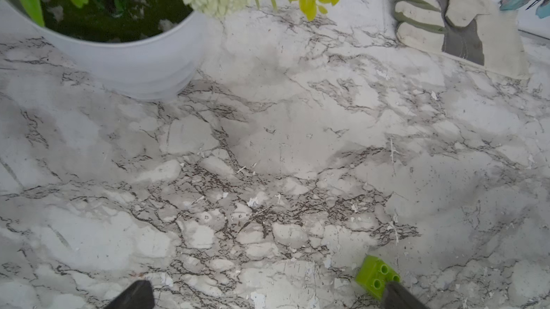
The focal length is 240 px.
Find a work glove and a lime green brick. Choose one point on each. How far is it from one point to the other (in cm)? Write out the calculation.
Work glove: at (451, 22), depth ≈ 35.5 cm
Lime green brick: at (374, 274), depth ≈ 24.2 cm
Difference across the image ≈ 34.7 cm
Depth difference = 35.5 - 24.2 = 11.3 cm
Total distance = sqrt(difference across the image^2 + depth difference^2) = sqrt(34.7^2 + 11.3^2) = 36.5 cm
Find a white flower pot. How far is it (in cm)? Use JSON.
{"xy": [127, 59], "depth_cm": 14.7}
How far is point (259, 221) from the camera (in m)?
0.246
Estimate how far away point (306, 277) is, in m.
0.244
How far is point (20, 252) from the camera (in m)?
0.198
